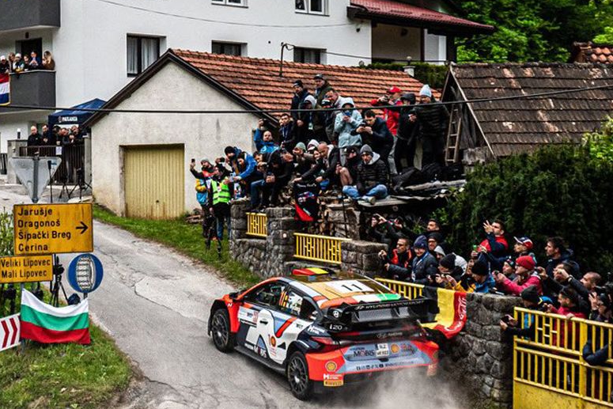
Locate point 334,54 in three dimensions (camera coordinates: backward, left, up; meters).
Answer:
(-43.96, -1.17, 6.40)

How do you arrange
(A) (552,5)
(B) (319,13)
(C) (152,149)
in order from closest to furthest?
(C) (152,149)
(B) (319,13)
(A) (552,5)

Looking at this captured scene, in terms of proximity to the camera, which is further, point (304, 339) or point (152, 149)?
point (152, 149)

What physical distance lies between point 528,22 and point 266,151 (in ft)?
100

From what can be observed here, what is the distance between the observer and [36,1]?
122 ft

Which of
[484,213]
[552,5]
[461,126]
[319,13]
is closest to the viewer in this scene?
[484,213]

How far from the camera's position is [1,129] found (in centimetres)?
4087

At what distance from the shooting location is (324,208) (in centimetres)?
2059

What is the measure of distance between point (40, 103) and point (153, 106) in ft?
36.5

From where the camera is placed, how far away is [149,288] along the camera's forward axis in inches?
855

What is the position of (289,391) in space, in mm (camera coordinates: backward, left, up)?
(-15982, 260, -2925)

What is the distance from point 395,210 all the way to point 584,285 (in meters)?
6.44

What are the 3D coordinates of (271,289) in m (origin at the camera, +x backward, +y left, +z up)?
(-16.70, 0.57, -1.38)

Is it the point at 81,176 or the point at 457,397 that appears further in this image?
the point at 81,176

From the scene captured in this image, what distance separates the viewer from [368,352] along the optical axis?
14.8 metres

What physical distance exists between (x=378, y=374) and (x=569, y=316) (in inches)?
115

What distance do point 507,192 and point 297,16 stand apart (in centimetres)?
2649

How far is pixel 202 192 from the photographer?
78.1 ft

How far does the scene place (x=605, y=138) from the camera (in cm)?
1949

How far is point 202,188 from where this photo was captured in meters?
23.6

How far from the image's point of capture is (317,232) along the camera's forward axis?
20989mm

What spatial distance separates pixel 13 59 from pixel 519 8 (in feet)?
83.3

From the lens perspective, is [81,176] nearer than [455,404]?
No
